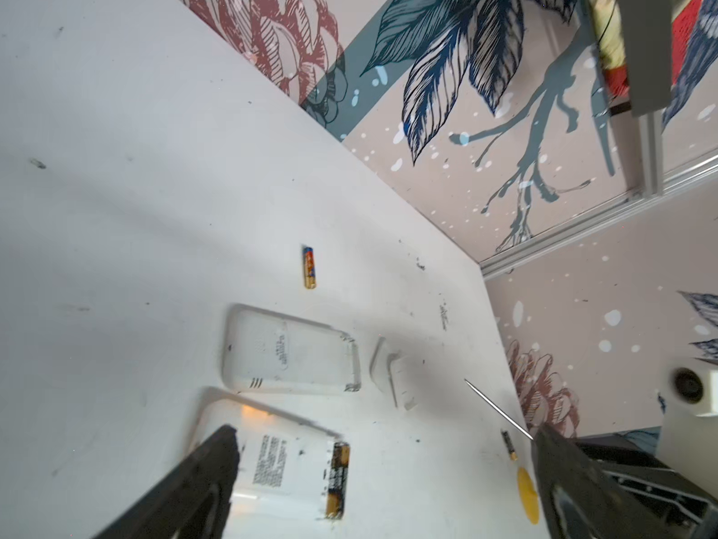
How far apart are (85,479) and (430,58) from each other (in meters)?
0.536

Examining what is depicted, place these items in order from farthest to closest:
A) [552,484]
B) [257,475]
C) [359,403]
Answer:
1. [359,403]
2. [257,475]
3. [552,484]

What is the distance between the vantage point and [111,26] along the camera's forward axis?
26.7 cm

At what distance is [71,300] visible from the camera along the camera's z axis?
0.184 metres

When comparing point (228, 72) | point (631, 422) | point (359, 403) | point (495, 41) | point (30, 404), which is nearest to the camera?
point (30, 404)

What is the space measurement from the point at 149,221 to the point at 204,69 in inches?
7.48

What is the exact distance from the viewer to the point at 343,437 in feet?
0.918

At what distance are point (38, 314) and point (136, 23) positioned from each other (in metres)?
0.260

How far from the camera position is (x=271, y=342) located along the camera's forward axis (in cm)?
24.5

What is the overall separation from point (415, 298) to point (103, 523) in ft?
1.282

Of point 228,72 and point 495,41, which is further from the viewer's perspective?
point 495,41

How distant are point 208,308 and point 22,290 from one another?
0.091m

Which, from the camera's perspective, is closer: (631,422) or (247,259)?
(247,259)

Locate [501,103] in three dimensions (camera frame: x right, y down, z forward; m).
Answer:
(0.245, -0.265, 0.499)

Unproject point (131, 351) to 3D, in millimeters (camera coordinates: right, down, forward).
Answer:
(-134, 45, 194)

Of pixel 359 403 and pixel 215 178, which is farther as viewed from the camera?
pixel 359 403

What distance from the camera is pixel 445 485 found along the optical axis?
1.176 feet

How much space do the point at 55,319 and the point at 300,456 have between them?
16.3 centimetres

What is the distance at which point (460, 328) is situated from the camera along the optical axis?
22.32 inches

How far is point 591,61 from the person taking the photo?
44.6 cm

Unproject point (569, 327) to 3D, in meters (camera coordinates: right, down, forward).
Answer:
(0.498, 0.128, 0.684)

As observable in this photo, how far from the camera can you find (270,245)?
0.304m

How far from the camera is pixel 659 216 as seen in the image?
0.621 m
